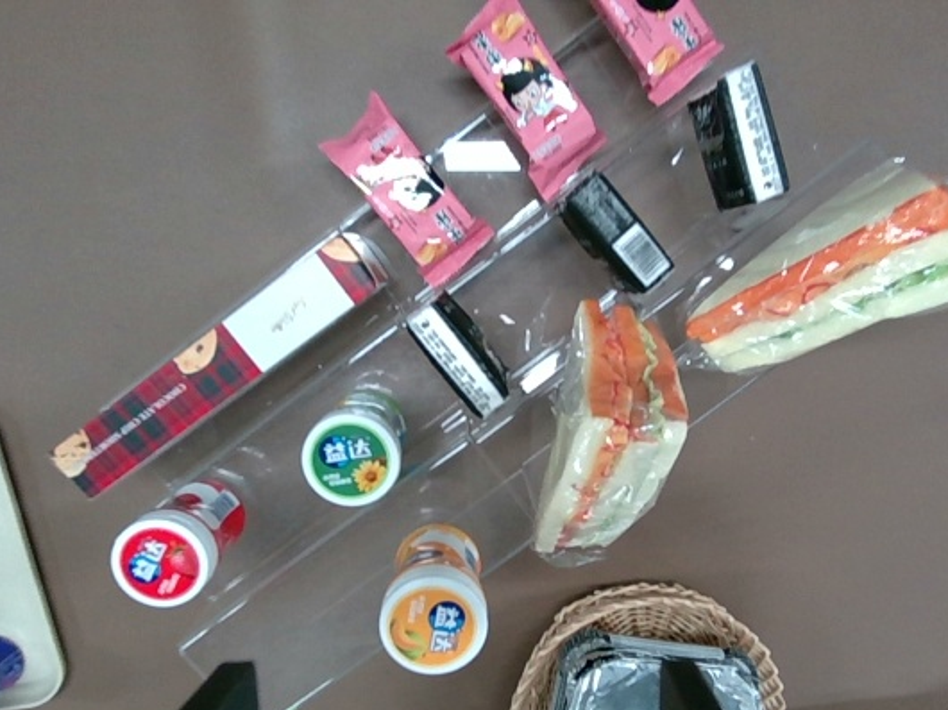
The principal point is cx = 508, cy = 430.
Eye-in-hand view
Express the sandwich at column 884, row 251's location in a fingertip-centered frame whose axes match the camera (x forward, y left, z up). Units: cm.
(16.3, -18.4, 13.7)
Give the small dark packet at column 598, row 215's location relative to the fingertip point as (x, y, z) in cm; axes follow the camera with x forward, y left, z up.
(24.0, -6.1, 17.7)
